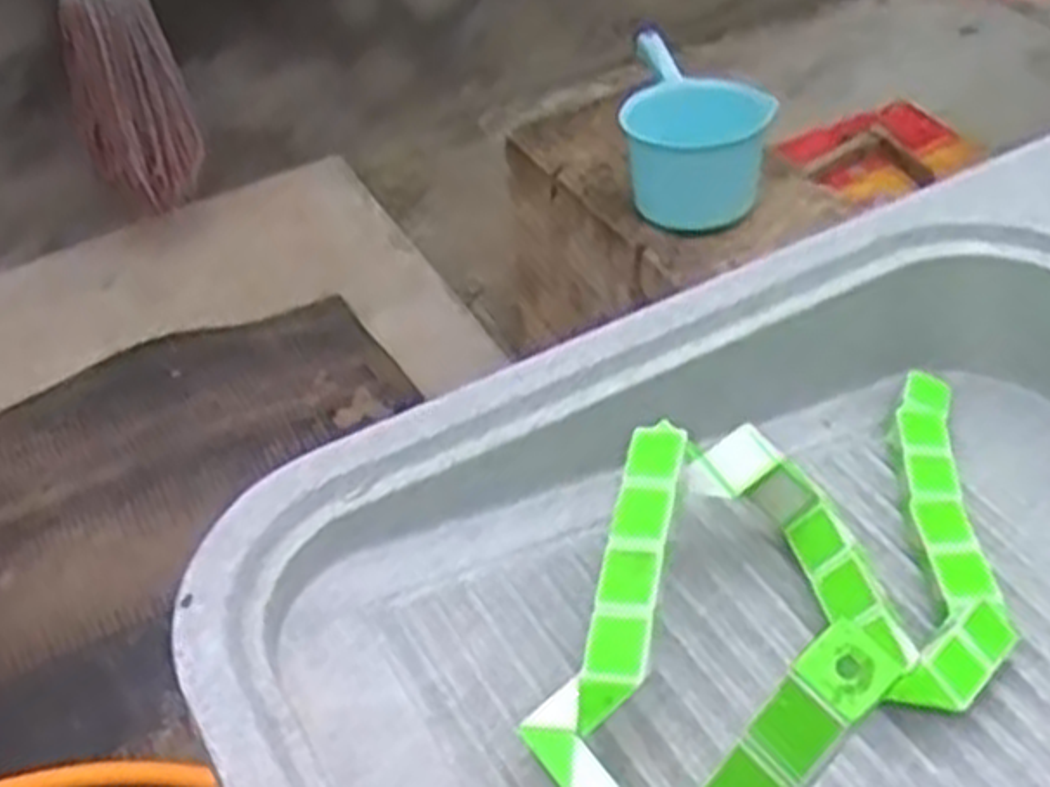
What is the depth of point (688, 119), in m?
1.380
